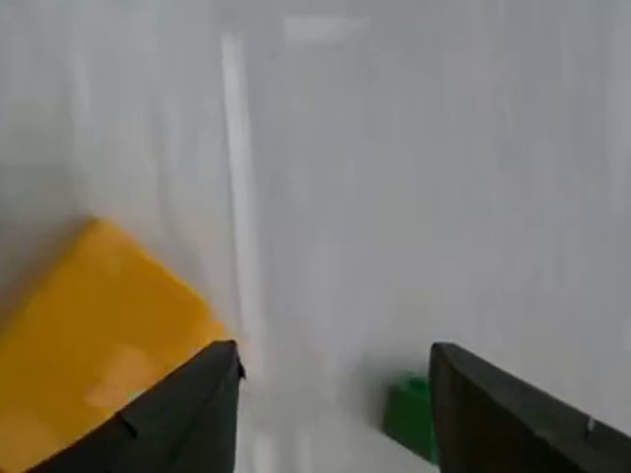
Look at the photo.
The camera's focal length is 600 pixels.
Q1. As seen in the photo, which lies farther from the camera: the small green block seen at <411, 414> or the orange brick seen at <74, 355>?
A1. The small green block is the more distant one.

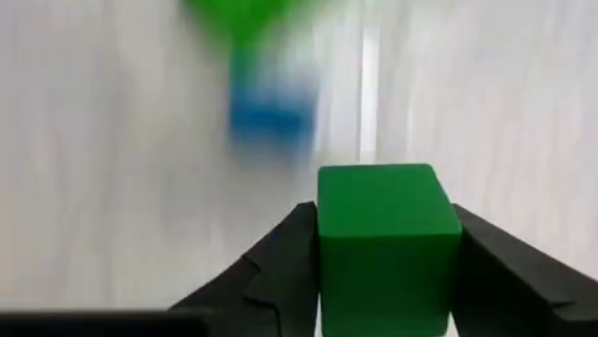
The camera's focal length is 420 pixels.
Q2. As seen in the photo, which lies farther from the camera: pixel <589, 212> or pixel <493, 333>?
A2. Pixel <589, 212> is the more distant one.

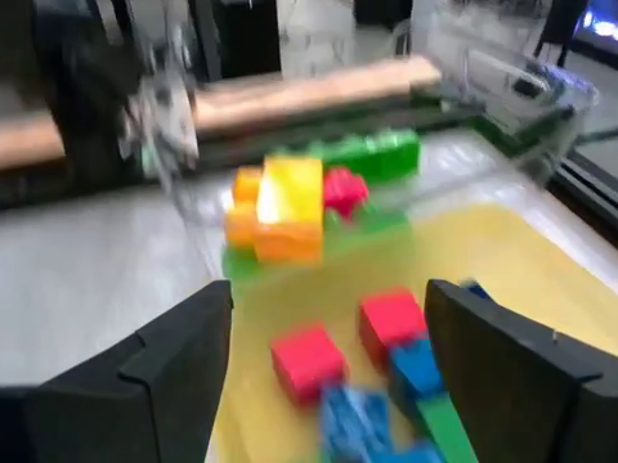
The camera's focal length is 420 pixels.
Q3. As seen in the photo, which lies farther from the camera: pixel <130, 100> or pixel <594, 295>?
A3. Pixel <130, 100> is the more distant one.

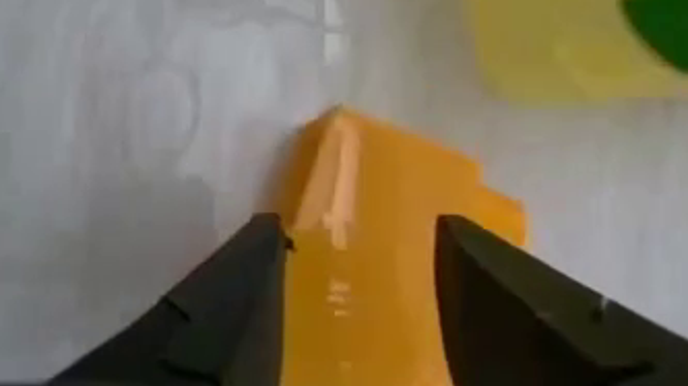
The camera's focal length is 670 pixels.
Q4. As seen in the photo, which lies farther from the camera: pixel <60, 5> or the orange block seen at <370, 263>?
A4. Pixel <60, 5> is the more distant one.

